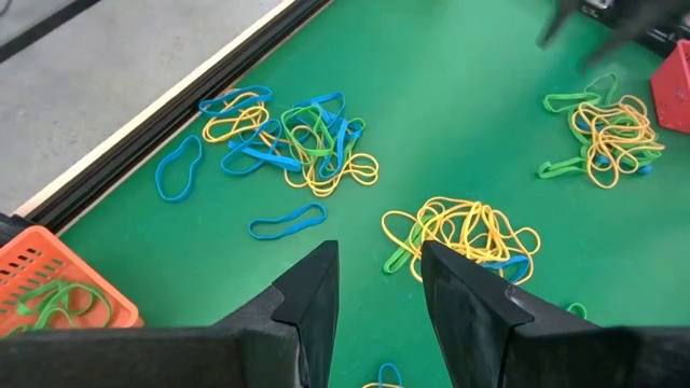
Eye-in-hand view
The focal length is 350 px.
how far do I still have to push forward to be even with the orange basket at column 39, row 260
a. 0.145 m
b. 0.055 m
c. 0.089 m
a
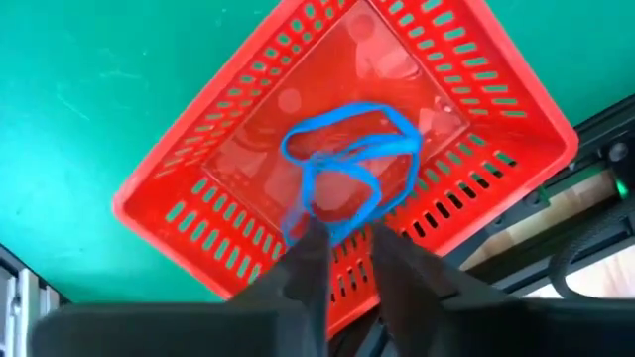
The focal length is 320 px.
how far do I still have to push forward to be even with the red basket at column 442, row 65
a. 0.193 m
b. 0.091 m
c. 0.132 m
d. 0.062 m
d
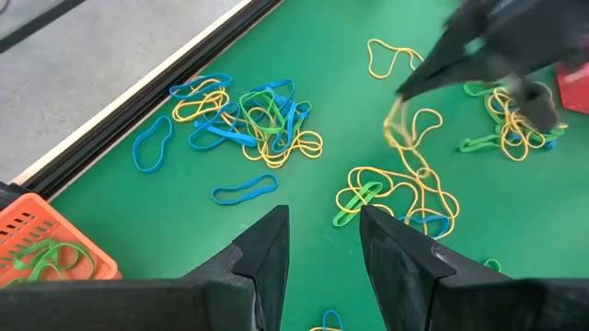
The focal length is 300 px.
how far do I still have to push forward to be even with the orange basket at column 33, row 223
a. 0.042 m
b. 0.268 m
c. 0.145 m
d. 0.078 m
c
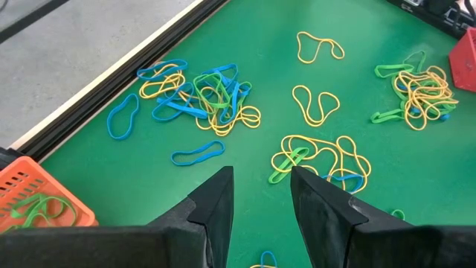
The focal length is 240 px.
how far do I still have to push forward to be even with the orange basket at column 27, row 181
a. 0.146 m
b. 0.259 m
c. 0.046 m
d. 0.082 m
a
